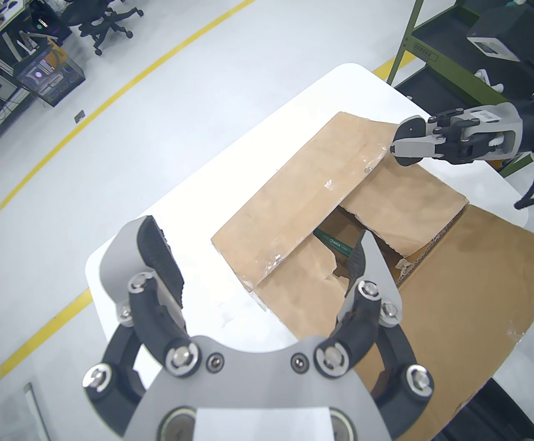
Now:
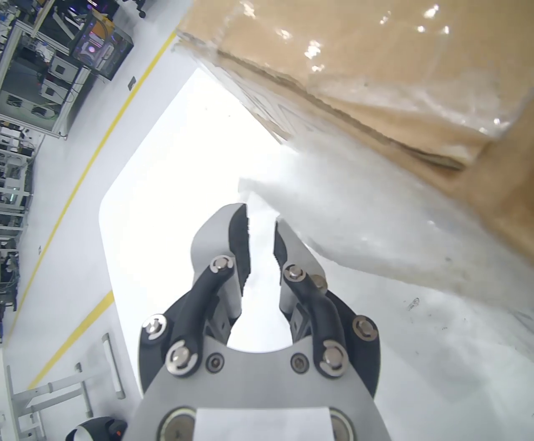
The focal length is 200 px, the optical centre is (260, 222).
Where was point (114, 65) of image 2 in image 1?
[60, 93]
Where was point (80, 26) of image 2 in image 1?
[31, 52]
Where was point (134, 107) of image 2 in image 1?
[81, 141]
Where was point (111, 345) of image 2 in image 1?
[35, 396]
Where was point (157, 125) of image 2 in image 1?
[150, 209]
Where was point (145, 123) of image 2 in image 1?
[92, 160]
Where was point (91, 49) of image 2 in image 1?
[38, 74]
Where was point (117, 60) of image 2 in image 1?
[65, 89]
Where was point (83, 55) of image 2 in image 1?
[27, 78]
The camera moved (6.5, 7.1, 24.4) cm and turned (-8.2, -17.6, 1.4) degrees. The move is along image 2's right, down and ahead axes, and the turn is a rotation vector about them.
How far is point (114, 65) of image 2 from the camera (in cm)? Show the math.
Match in image 1: (60, 93)
Lens distortion: too large to triangulate
Depth by eye ≈ 191.9 cm
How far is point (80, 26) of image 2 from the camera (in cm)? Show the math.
Match in image 1: (31, 52)
Lens distortion: too large to triangulate
Depth by eye ≈ 164.3 cm
